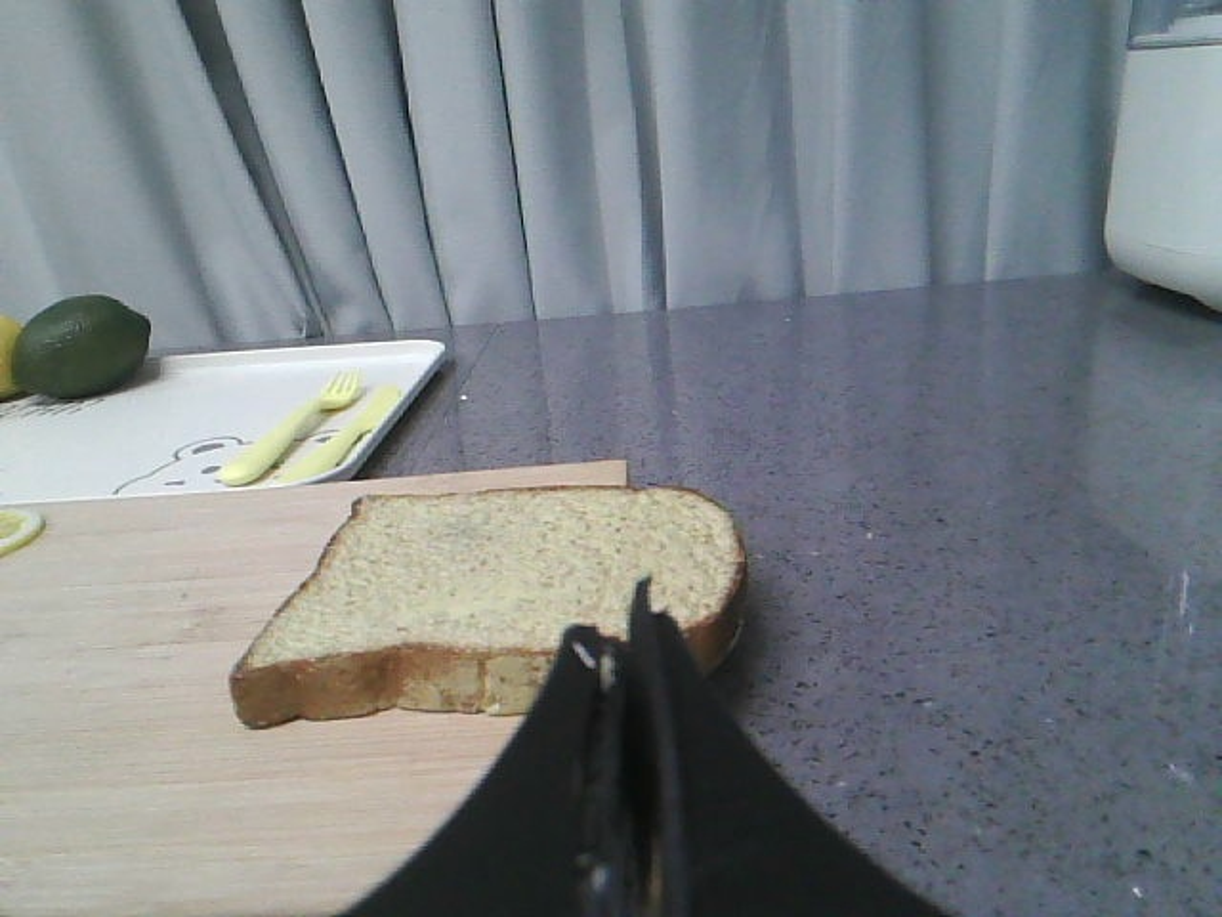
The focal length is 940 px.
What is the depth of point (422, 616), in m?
0.27
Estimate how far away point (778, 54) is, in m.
0.71
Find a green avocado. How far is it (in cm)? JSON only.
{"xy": [83, 344], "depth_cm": 62.9}
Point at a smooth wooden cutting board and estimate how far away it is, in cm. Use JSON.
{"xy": [146, 803], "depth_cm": 23.7}
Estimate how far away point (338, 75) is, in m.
0.71
